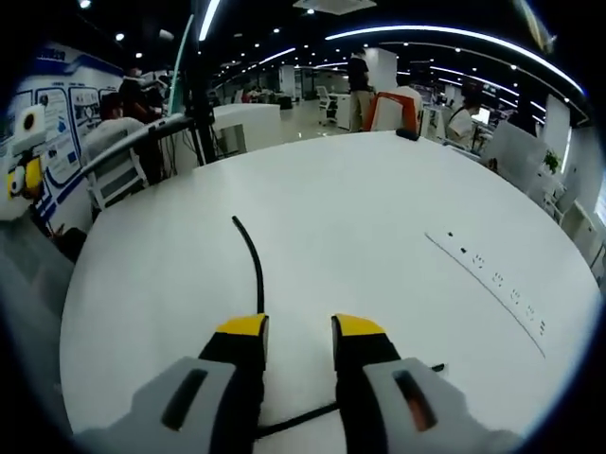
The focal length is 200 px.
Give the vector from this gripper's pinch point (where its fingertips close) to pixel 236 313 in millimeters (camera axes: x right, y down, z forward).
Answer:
(-65, 16, 36)

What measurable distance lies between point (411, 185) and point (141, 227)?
49.5cm

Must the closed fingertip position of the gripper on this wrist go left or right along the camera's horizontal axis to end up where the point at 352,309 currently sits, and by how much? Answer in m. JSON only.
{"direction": "right", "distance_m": 0.039}

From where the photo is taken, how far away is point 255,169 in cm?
39.5

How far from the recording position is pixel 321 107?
12.470 ft

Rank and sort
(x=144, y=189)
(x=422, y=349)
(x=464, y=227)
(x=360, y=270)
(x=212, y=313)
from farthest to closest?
(x=144, y=189), (x=464, y=227), (x=360, y=270), (x=212, y=313), (x=422, y=349)

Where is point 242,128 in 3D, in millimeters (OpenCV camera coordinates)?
(-557, -917, 1615)

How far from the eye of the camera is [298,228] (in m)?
0.248

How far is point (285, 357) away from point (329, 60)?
647.1 cm

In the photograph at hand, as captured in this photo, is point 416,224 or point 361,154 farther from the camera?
point 361,154

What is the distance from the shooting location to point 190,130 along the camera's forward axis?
39.8 cm

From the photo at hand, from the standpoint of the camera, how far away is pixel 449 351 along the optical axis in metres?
0.114

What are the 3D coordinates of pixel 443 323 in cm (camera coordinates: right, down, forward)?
(13.1, 9.0, 13.6)

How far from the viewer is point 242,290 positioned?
0.180 metres

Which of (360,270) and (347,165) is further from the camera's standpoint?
(347,165)

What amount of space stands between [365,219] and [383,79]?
5.961 m

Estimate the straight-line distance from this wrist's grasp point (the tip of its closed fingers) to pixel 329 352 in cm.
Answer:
4.0

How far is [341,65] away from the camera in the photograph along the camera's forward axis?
4.306 m

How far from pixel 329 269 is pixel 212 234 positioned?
157 millimetres

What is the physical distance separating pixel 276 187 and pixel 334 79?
20.215 feet

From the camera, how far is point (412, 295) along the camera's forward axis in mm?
165

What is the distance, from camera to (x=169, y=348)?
12.6 cm

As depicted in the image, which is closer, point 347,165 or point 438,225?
point 438,225

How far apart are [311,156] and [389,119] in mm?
2053

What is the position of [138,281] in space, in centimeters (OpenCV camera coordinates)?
(-20.7, 6.8, 18.0)

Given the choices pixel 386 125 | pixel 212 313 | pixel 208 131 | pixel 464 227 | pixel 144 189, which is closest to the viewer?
pixel 212 313

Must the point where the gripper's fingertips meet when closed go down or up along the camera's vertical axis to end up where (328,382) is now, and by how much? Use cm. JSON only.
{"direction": "down", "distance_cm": 5.3}
